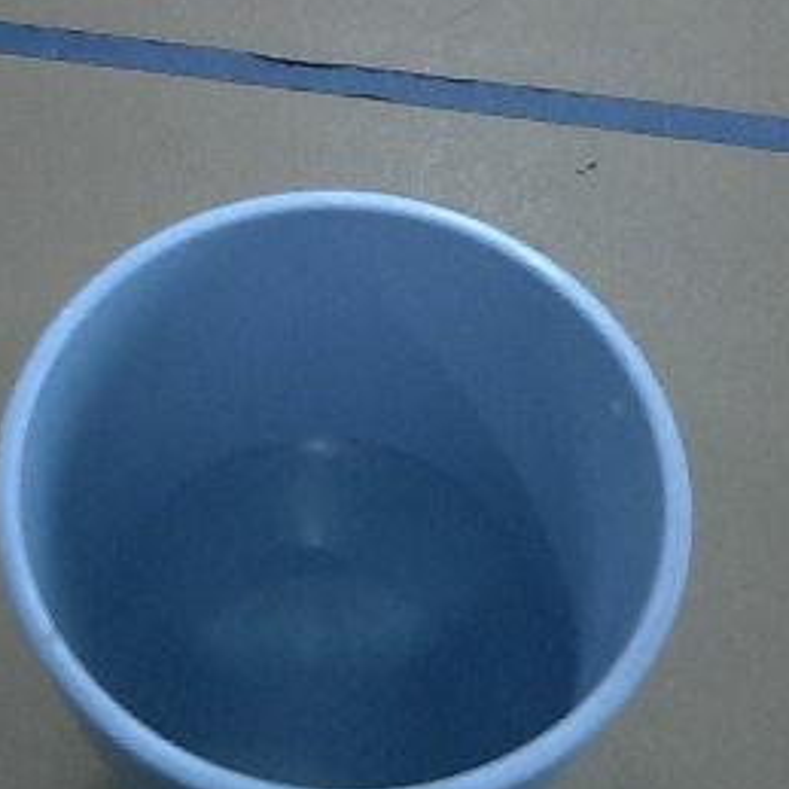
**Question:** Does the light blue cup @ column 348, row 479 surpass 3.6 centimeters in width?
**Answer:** Yes

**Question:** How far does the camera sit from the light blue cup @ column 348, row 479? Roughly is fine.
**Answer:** 22 centimeters

